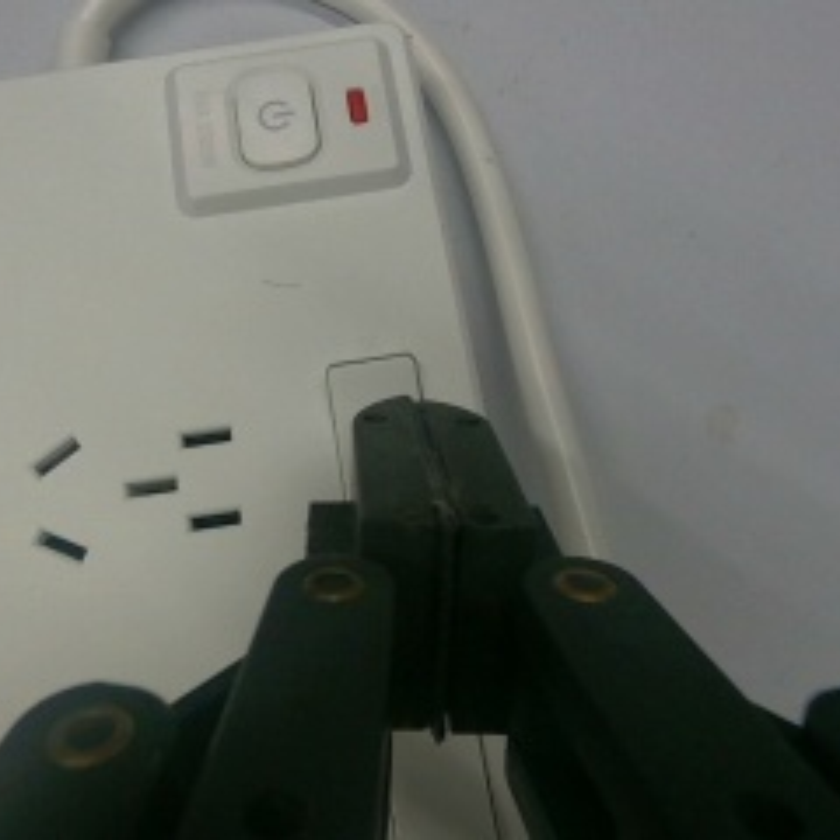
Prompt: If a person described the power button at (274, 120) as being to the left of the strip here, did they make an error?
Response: Yes.

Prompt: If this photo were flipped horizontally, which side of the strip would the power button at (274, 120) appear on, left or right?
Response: Left.

